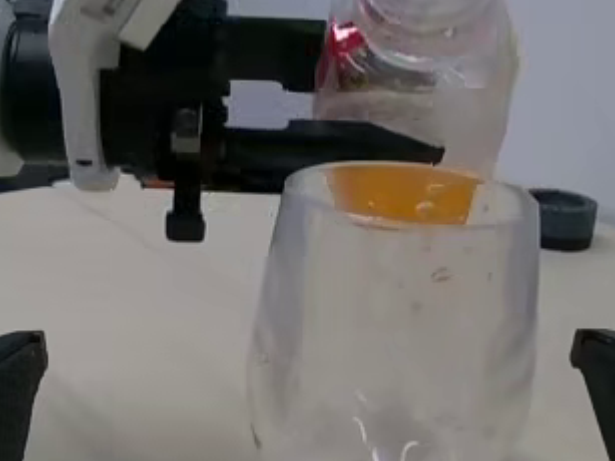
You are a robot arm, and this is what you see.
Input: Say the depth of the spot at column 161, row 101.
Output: 24.6 centimetres
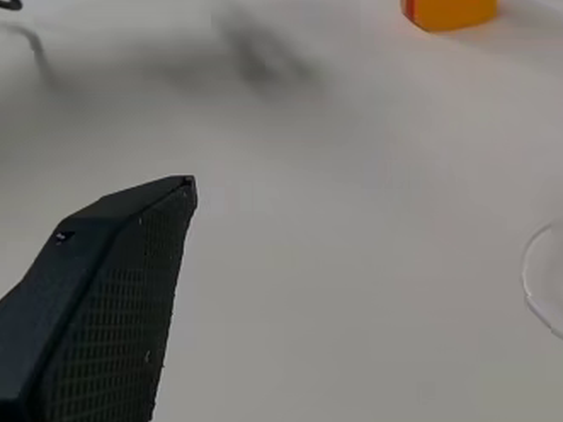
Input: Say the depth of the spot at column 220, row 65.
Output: 37.9 centimetres
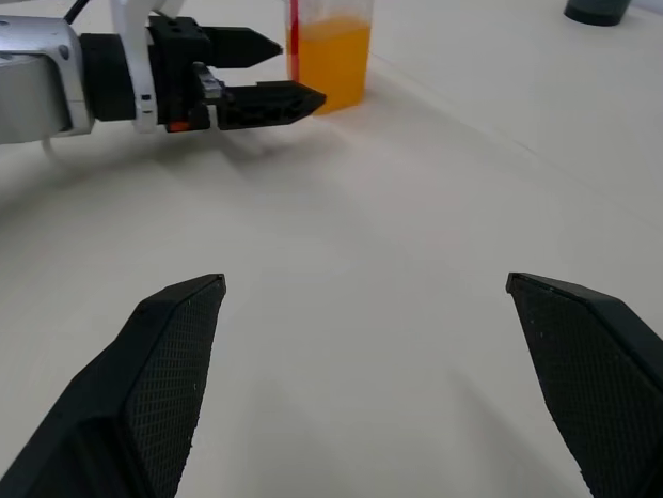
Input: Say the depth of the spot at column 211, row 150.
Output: 29.1 centimetres
